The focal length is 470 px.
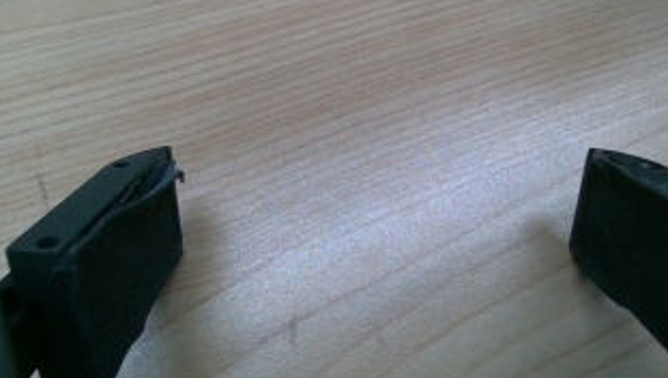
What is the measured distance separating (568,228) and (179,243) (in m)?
0.084

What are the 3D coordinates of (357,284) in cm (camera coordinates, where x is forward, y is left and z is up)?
(9.8, -0.5, -2.0)

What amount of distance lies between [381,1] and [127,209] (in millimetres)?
92

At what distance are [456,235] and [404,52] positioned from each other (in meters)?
0.051

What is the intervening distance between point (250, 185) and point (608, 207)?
2.81 inches

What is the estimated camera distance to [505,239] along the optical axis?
102 millimetres

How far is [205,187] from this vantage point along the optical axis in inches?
4.19

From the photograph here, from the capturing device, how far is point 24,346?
6.1 cm

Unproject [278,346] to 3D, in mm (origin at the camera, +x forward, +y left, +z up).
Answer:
(93, 11, -31)

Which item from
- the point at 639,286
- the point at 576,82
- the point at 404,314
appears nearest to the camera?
the point at 639,286

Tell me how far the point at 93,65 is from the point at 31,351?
0.082 metres

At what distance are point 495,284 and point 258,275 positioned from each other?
0.049 metres

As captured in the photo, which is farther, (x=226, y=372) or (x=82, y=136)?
(x=82, y=136)

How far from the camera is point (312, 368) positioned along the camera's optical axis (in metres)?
0.092

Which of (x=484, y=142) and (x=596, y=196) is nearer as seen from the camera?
(x=596, y=196)

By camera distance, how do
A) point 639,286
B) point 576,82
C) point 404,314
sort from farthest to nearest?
point 576,82, point 404,314, point 639,286

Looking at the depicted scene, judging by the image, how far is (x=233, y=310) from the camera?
0.096 metres

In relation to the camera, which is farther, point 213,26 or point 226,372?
point 213,26

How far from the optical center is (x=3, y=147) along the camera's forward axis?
11.0 centimetres

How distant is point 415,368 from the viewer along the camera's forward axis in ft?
0.303

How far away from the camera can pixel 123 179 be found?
76mm

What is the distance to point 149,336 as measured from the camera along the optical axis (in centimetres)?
9.4

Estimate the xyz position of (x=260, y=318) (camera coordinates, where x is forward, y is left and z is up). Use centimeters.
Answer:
(9.6, 1.5, -2.6)
